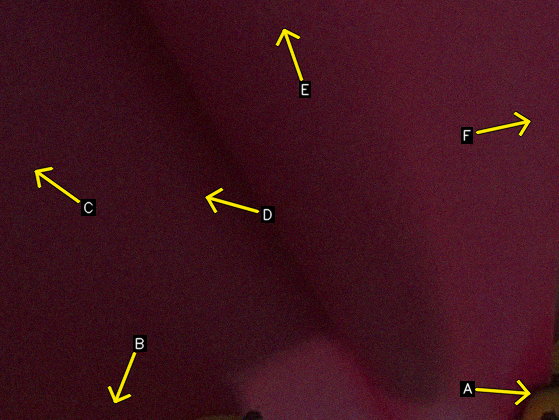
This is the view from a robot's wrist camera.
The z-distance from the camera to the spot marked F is 10.5cm.
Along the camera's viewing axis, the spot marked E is 7.0cm out.
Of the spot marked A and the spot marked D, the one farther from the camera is the spot marked A.
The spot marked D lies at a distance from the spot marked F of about 4.9cm.
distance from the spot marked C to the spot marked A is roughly 8.9cm
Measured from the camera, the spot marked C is 7.1cm away.
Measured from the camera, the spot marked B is 8.4cm away.
